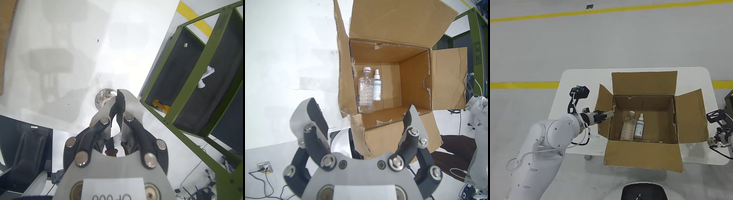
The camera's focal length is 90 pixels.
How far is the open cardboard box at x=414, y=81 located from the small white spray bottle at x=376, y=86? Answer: 17.1 centimeters
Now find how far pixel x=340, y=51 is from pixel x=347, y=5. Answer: 42.5 centimeters
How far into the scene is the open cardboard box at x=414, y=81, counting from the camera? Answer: 39.4 centimeters
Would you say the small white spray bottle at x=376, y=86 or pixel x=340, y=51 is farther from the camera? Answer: the small white spray bottle at x=376, y=86
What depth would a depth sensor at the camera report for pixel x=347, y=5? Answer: 35.2 centimeters
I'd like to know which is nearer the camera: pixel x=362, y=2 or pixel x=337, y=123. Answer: pixel x=362, y=2
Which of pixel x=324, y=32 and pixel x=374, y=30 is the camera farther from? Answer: pixel x=324, y=32
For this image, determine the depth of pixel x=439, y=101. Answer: 33.8 centimeters
